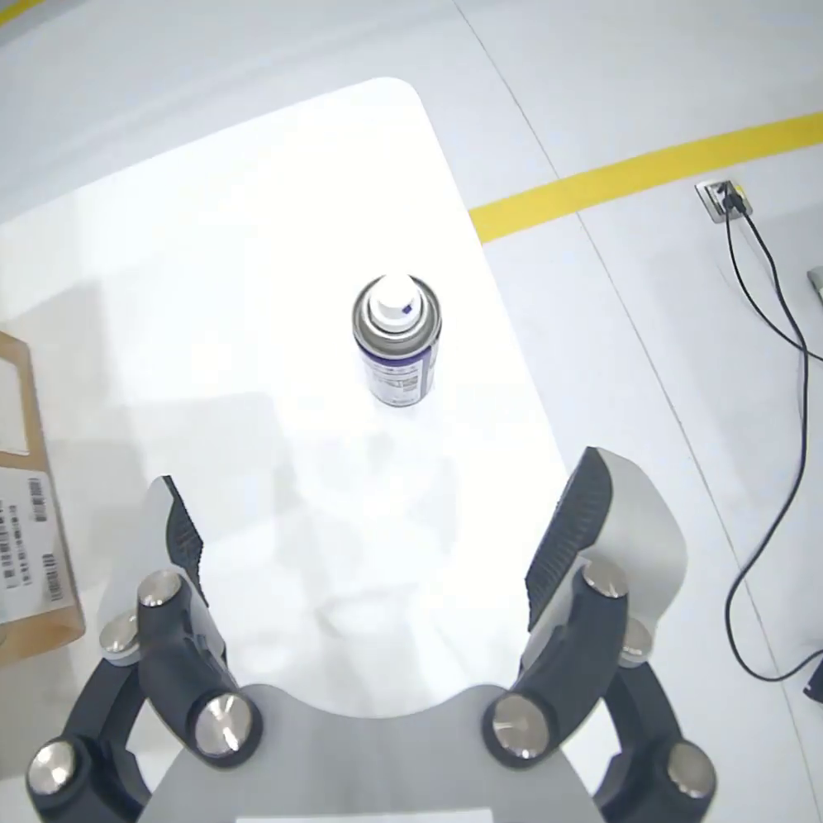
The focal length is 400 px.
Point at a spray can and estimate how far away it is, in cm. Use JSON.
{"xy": [397, 338], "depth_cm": 18.1}
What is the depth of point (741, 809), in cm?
70.3
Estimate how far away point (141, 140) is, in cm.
110.4
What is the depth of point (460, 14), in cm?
110.9
